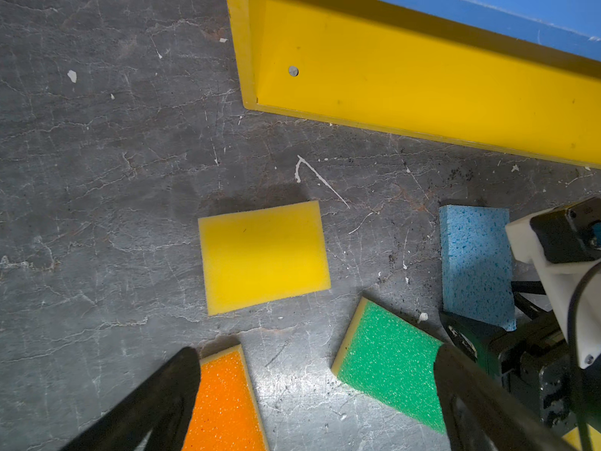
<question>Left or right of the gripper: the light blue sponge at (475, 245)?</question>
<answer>right</answer>
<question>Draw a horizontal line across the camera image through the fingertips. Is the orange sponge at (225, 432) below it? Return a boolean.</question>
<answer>true</answer>
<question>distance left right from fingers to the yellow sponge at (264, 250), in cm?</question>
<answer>left 4.1 cm</answer>
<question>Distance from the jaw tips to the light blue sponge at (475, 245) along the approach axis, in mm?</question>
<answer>roughly 159 mm</answer>
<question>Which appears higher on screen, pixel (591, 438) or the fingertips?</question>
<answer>the fingertips</answer>
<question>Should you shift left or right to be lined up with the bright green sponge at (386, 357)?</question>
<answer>right</answer>
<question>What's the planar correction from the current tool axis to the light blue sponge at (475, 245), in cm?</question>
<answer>right 16.3 cm and down 5.3 cm</answer>
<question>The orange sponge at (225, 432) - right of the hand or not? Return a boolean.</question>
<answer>false</answer>
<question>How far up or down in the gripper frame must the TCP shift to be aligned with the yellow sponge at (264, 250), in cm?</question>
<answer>down 2.7 cm</answer>
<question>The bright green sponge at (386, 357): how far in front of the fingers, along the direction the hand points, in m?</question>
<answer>roughly 0.089 m</answer>
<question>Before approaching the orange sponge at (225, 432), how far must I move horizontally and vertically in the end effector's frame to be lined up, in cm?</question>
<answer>left 7.0 cm and down 13.9 cm</answer>
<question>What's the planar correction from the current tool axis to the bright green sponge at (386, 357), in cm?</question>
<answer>right 6.2 cm and down 11.7 cm</answer>
